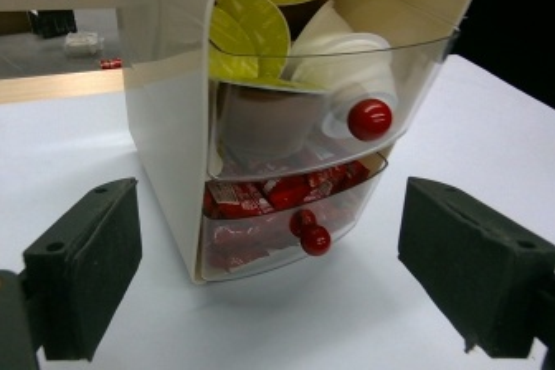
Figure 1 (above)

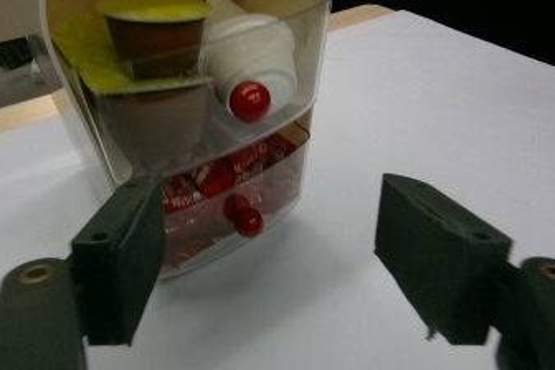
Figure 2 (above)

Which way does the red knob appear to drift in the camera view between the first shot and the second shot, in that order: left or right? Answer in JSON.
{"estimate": "left"}
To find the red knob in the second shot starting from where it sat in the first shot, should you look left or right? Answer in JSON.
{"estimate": "left"}
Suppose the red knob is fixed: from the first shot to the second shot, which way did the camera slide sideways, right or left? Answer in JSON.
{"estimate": "right"}
